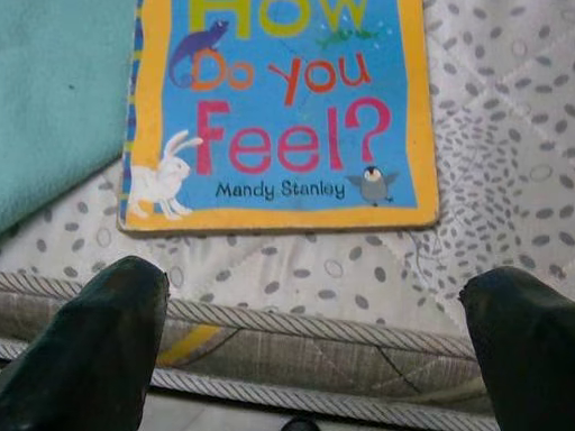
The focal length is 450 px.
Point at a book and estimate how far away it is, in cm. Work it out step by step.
Pixel: (280, 113)
Endpoints: (127, 116), (431, 116)
Size in the image = 431 − 127 = 304 px
Actual size ≈ 18.6 cm
Distance = focal length × actual size ÷ size in the image = 450 × 18.6 ÷ 304 = 27.5 cm
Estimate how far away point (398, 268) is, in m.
0.249
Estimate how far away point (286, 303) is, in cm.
25.3
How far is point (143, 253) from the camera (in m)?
0.266
